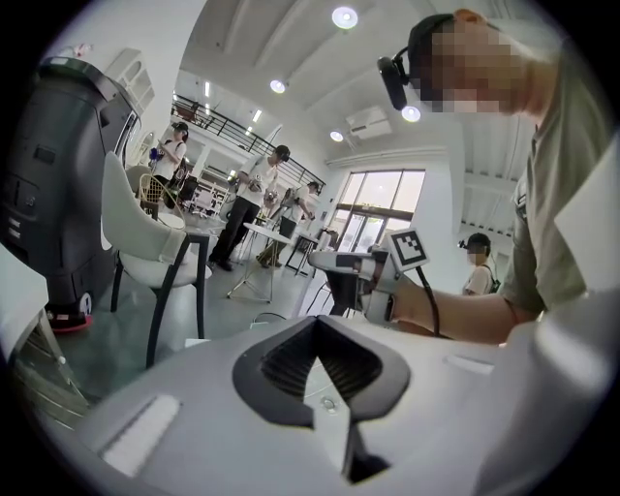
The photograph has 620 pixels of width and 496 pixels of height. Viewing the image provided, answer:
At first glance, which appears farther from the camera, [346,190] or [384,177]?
[346,190]

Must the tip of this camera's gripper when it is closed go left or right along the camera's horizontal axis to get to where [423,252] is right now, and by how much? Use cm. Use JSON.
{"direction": "right", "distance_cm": 16.8}

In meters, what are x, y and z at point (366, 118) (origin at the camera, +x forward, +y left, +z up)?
(3.540, -1.678, 3.993)

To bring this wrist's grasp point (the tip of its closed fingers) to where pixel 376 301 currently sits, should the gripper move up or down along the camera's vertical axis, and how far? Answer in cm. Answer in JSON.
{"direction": "down", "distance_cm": 3.1}

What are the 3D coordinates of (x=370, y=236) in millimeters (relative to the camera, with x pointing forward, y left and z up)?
(4863, -2000, 340)

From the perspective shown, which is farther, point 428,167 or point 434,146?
point 428,167

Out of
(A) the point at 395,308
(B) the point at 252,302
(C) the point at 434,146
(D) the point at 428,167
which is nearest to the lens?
(A) the point at 395,308

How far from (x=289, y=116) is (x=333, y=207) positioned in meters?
4.212

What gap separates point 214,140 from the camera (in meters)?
3.469

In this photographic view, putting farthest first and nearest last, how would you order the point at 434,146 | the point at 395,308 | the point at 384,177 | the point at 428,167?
the point at 384,177
the point at 428,167
the point at 434,146
the point at 395,308

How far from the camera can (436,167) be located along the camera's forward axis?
3.248 metres

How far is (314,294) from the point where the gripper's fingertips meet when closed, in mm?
2160

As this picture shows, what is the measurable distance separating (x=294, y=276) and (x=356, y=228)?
11.851 feet

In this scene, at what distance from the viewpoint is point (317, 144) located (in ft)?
18.803

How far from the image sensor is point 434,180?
3274mm

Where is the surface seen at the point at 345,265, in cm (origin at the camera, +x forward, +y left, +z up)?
(22.0, -5.0, -3.0)

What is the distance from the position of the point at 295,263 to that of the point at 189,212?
3.451 metres

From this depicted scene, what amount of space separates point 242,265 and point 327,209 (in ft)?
16.345

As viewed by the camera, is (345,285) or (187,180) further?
(187,180)

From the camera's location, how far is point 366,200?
5267 mm

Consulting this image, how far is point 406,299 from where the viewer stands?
208 millimetres

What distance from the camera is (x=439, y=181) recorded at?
3157mm

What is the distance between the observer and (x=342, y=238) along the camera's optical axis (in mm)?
5746

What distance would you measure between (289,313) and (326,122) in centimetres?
652.1

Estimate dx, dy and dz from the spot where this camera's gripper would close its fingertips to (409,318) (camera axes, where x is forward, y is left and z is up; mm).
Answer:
(99, -157, -69)

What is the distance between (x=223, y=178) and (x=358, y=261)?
22.116ft

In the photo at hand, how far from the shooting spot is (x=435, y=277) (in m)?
2.874
